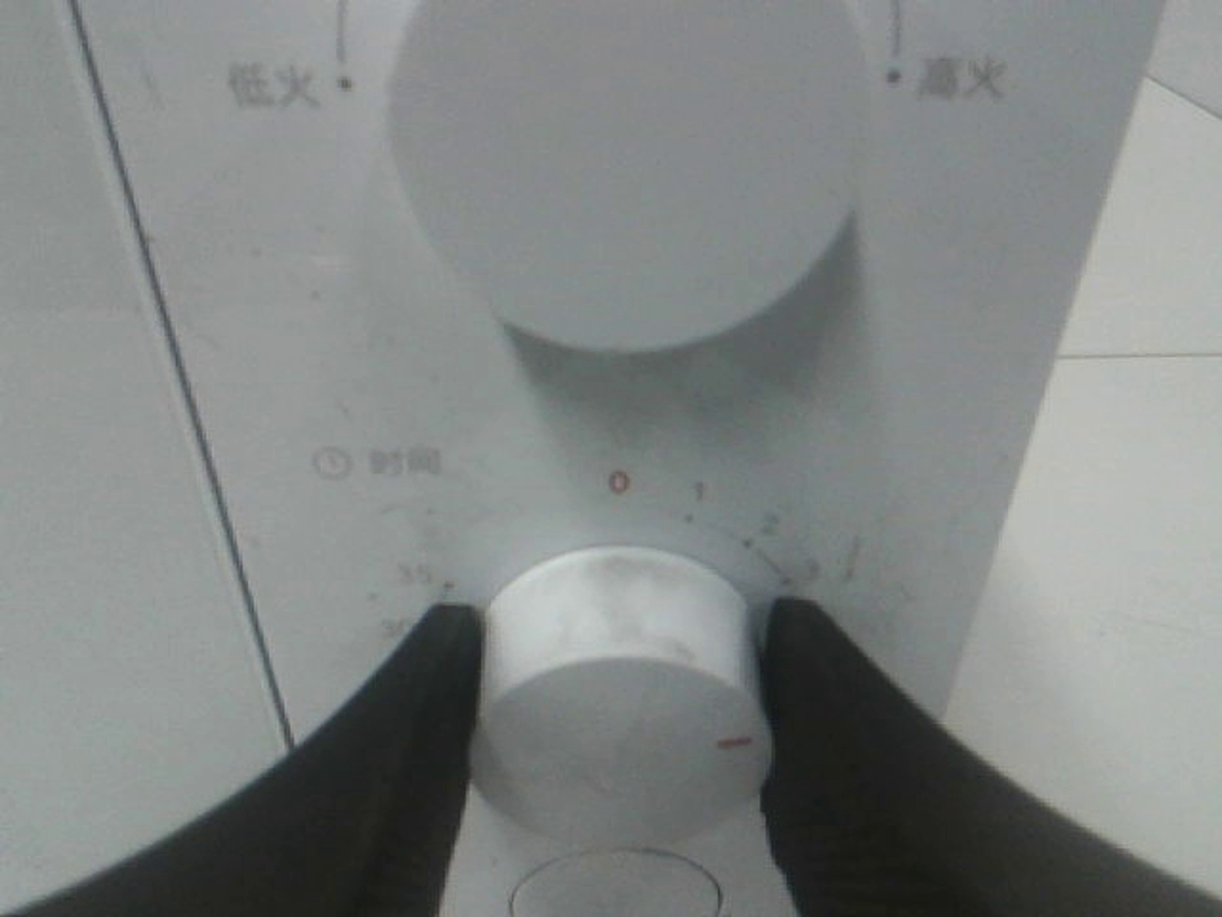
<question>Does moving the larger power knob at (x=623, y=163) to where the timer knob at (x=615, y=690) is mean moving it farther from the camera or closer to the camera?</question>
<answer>farther</answer>
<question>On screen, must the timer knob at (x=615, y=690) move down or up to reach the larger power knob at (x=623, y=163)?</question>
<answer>up</answer>
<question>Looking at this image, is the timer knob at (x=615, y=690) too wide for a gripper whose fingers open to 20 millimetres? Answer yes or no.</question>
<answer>yes</answer>
